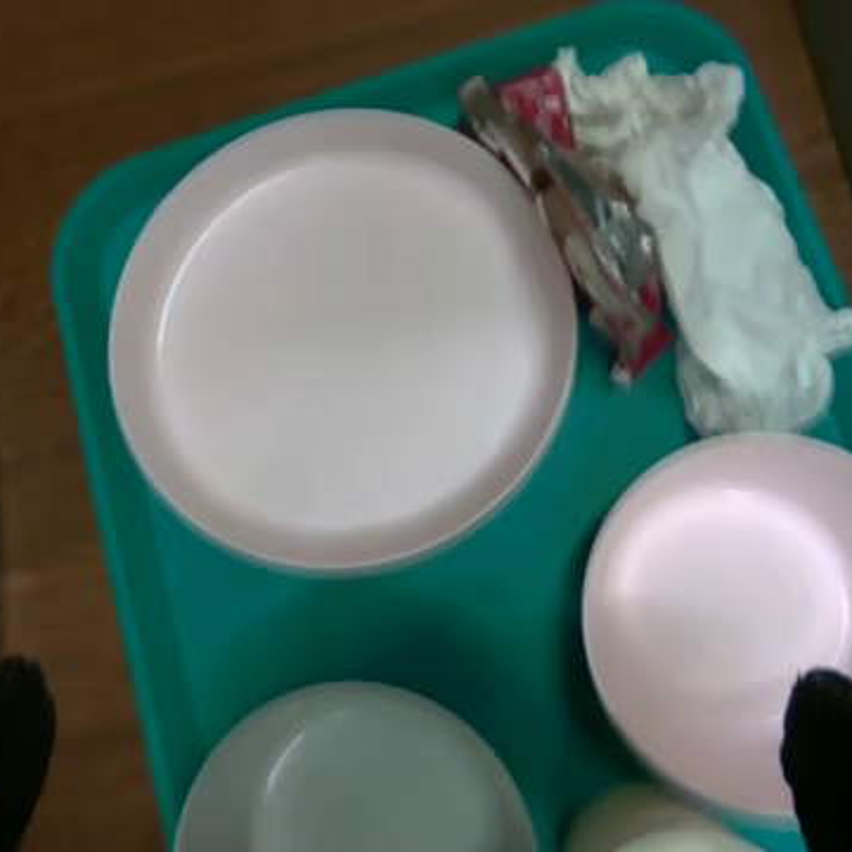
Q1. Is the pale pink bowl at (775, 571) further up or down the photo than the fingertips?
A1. Up

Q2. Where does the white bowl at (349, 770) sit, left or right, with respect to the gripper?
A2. Left

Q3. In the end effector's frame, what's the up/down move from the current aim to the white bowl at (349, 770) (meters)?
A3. Down: 0.171 m

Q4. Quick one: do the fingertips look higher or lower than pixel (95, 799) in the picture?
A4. Higher

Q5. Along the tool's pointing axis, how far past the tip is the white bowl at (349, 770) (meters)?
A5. 0.132 m

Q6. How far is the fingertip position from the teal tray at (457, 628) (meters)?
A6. 0.207 m

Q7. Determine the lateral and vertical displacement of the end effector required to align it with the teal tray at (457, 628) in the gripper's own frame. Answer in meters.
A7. Right: 0.015 m, down: 0.128 m

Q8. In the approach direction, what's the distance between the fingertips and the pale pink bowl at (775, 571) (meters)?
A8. 0.164 m

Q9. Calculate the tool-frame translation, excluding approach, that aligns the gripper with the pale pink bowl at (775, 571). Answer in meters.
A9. Right: 0.133 m, down: 0.102 m

